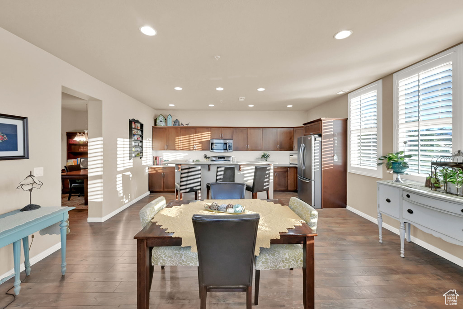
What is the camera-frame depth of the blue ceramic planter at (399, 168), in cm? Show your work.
Opposite edges: (391, 167), (408, 167)
Real size across the line of sight ≈ 24.5 cm
Size in pixels = 408 − 391 = 17 px
Focal length ≈ 210 px
Depth = focal length × real size / size in pixels = 210 × 24.5 / 17 = 302.6 cm
